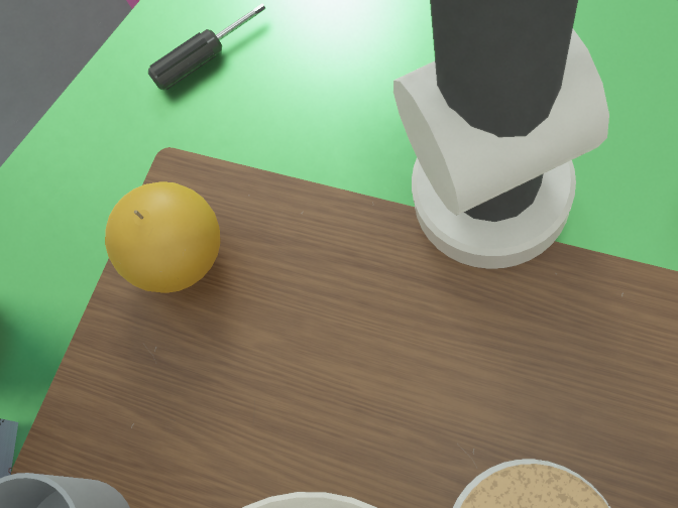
<question>Answer this for the image: the screwdriver at <193, 53> closer to the camera than pixel <115, 232>?</question>
<answer>no</answer>
<question>Estimate the distance between the camera and pixel <558, 176>.</question>
<answer>19.9 in</answer>
<question>In this picture, how far from the camera is pixel <546, 174>?</question>
<answer>20.0 in</answer>
<question>What's the straight distance from pixel <115, 232> over to pixel <546, 174>?</question>
<answer>12.2 in</answer>
<question>Compared with pixel <0, 456>, is pixel <458, 54> farther from the camera?</question>
<answer>no</answer>
<question>In this picture, how far from the camera is pixel <142, 60>?</question>
<answer>25.6 in</answer>
<question>Give me the depth of pixel <534, 240>.</question>
<answer>19.5 in</answer>
